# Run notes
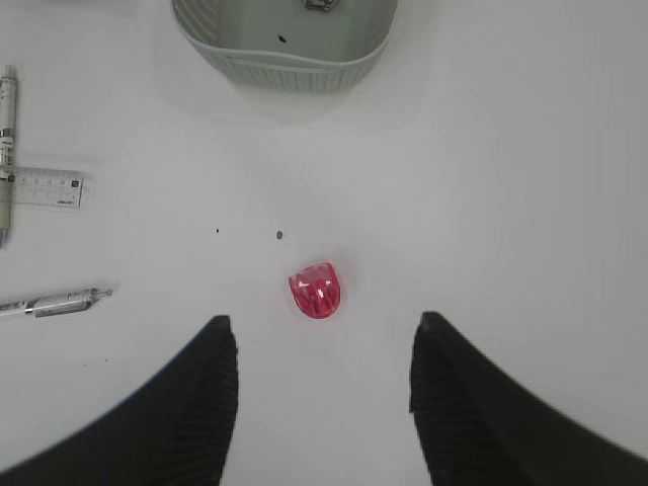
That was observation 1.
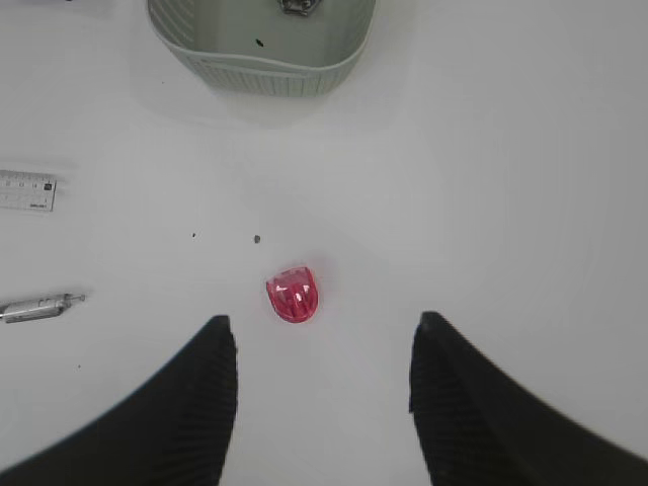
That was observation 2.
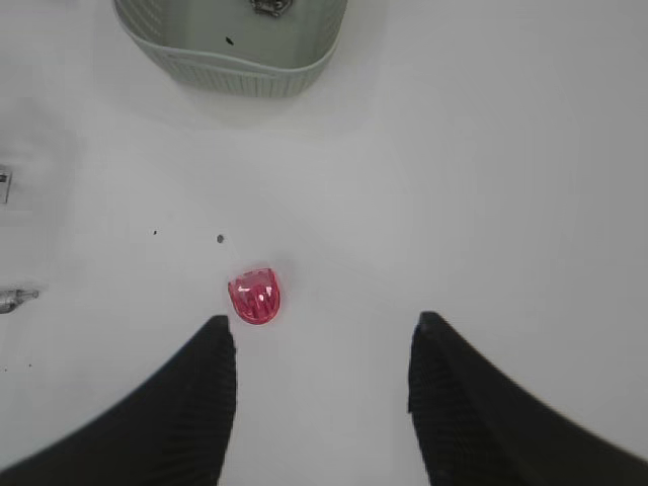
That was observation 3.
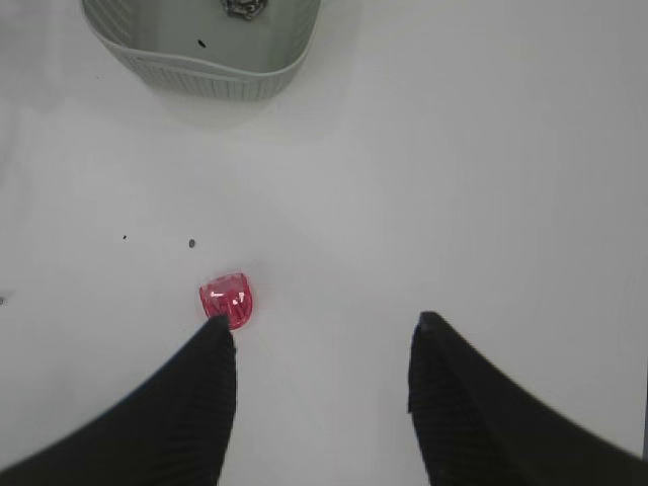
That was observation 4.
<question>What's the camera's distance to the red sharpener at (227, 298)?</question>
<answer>375 mm.</answer>
